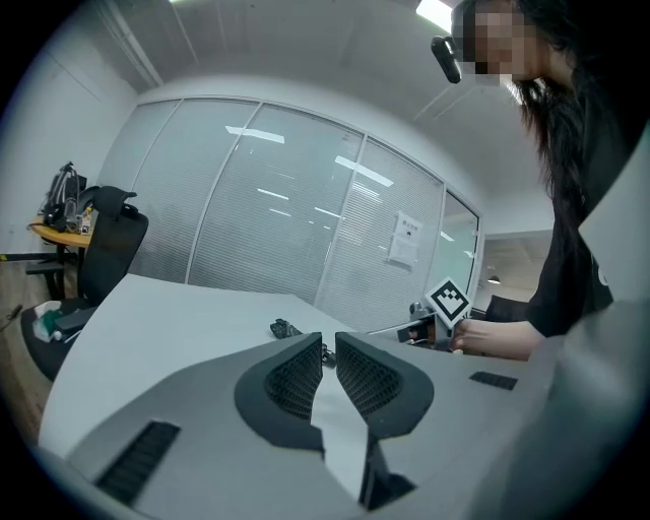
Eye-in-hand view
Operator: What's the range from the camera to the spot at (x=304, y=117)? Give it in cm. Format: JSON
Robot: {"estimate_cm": 112.2}
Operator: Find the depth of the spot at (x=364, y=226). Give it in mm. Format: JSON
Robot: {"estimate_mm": 1277}
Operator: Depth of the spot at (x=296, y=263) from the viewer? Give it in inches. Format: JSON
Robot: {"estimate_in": 46.3}
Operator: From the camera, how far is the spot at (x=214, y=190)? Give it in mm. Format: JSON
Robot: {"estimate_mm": 1011}
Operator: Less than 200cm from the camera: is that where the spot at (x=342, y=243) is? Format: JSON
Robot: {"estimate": true}
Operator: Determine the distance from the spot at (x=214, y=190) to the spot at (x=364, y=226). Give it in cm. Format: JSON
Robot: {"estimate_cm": 127.7}
